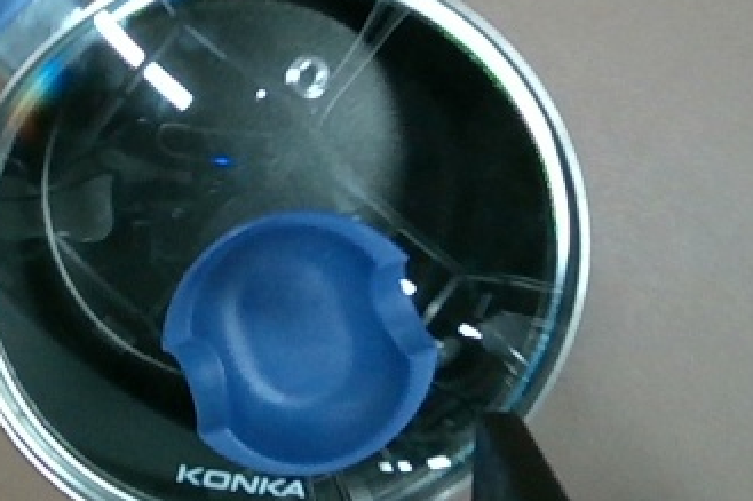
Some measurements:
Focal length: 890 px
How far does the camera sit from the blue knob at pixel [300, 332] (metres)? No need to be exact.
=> ~0.20 metres
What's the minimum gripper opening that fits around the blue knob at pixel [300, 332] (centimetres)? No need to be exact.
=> ~5 centimetres
